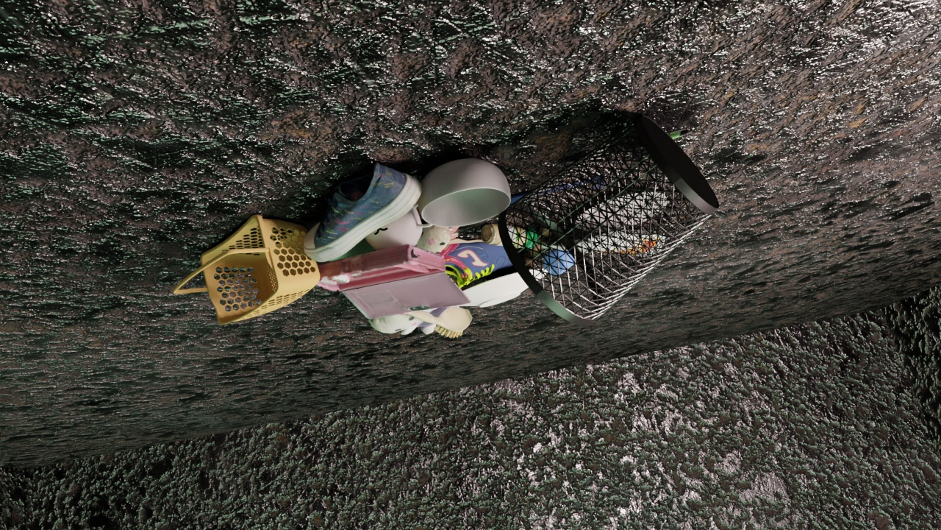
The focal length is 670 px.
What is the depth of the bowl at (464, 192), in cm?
97.1
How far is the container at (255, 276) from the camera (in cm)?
104.7
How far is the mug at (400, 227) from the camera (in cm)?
104.1
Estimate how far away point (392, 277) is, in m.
1.067
